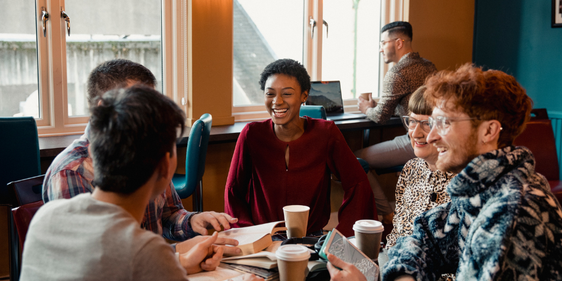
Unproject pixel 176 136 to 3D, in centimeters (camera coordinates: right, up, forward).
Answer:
(-20, 1, 93)

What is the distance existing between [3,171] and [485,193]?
2118mm

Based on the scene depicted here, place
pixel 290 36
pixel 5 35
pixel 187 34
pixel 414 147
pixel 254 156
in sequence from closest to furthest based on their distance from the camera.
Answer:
pixel 414 147 < pixel 254 156 < pixel 5 35 < pixel 187 34 < pixel 290 36

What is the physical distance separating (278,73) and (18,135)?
1.26 m

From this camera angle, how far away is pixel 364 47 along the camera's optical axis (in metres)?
4.35

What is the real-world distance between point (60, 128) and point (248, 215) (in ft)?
4.91

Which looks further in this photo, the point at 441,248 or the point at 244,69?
the point at 244,69

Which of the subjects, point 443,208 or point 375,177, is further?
point 375,177

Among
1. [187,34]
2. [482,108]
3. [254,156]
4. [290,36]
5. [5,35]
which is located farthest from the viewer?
[290,36]

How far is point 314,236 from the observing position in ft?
5.20

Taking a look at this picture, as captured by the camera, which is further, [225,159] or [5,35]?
[225,159]

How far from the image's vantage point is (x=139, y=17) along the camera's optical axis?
10.3 feet

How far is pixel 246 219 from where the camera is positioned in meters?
2.09

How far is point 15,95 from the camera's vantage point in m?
2.78

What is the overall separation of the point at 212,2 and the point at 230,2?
0.47ft

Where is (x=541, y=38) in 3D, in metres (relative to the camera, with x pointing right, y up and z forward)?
(2.40, 0.94, 4.42)

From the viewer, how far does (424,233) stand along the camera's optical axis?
1260 mm

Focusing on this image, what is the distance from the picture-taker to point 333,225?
12.3 ft

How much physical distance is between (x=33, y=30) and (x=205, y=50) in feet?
3.43

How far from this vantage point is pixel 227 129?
3213 millimetres

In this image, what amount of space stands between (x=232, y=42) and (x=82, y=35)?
100cm

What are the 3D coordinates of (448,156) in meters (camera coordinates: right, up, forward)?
(0.40, -0.04, 1.15)

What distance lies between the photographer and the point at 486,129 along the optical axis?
1.10 metres
